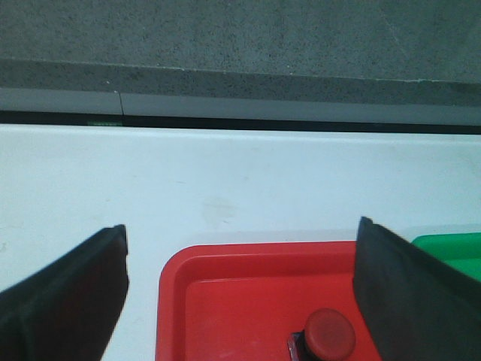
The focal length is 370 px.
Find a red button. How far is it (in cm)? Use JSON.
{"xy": [329, 334], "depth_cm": 27.7}
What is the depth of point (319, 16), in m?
0.568
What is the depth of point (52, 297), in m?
0.071
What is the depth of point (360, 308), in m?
0.101
